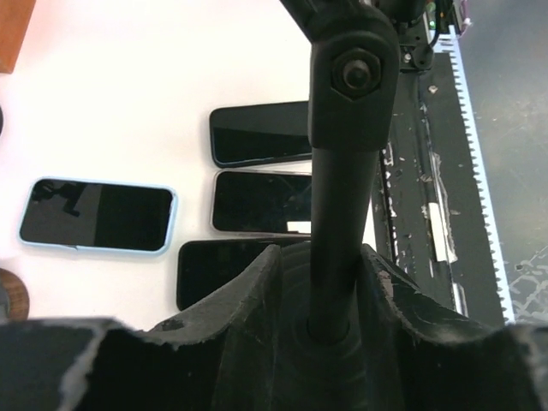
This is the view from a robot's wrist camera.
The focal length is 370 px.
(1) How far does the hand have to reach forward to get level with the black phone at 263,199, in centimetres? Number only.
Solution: 18.8
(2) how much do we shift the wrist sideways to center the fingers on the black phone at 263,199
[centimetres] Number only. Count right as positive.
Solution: -6.4
